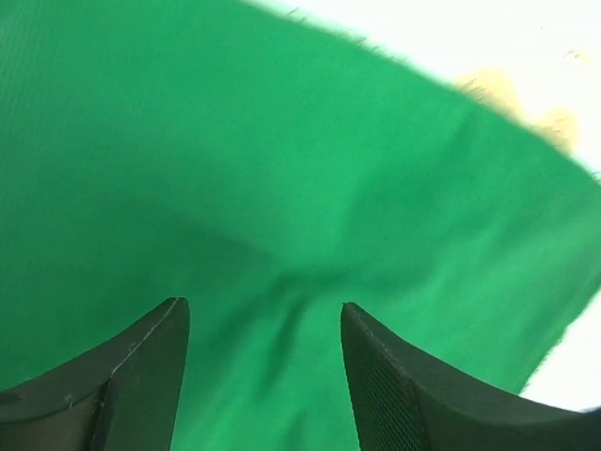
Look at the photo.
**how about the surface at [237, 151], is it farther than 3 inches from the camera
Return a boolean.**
true

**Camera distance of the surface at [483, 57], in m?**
about 0.206 metres

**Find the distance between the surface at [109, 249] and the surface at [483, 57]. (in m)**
about 0.165 metres

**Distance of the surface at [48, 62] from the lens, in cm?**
about 14.3 centimetres

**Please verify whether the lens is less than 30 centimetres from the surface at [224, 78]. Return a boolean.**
true

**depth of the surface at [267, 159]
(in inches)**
about 6.8 inches

